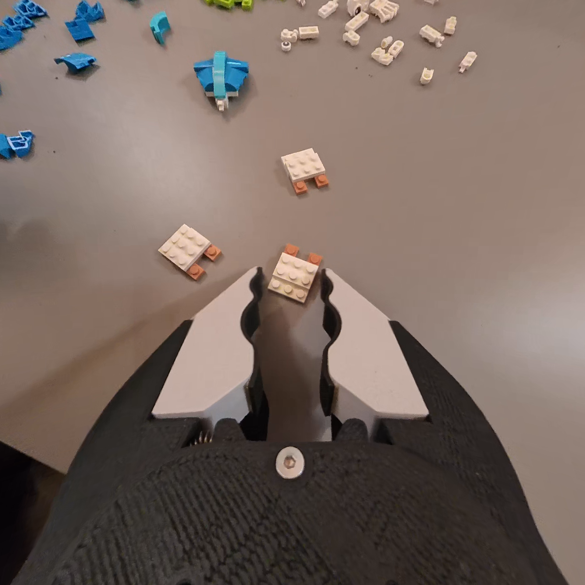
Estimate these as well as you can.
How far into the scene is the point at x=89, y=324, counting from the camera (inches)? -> 5.7 in
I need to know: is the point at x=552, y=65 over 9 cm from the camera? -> Yes
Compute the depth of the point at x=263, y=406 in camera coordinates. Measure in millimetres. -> 135 mm
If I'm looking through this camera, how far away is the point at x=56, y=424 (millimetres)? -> 131 mm
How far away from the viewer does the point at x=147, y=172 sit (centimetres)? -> 17.5 cm
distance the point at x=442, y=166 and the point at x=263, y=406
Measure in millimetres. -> 205 mm
